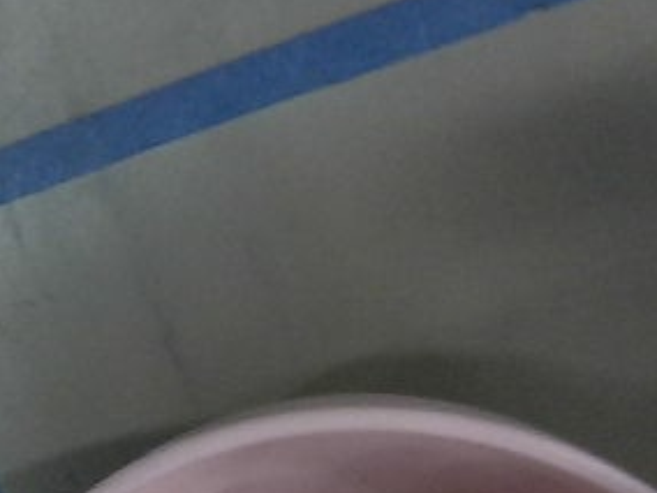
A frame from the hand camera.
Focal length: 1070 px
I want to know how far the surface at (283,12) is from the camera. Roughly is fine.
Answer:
8 inches
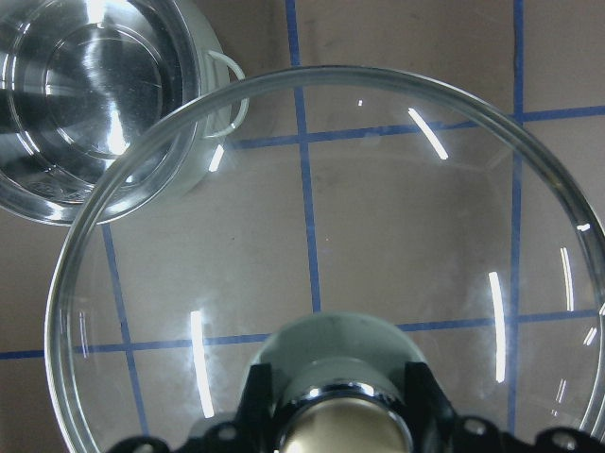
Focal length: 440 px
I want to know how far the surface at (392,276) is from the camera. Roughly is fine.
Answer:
20 inches
